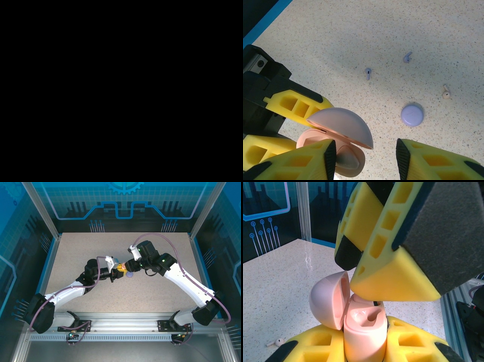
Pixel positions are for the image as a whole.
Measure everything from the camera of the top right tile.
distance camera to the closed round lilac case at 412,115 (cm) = 32.4
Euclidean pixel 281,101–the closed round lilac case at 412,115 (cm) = 27.8
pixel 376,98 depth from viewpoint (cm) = 37.3
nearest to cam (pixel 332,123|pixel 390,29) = pixel 332,123
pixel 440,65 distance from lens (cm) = 36.3
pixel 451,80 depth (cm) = 34.7
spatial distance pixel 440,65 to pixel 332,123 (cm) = 35.6
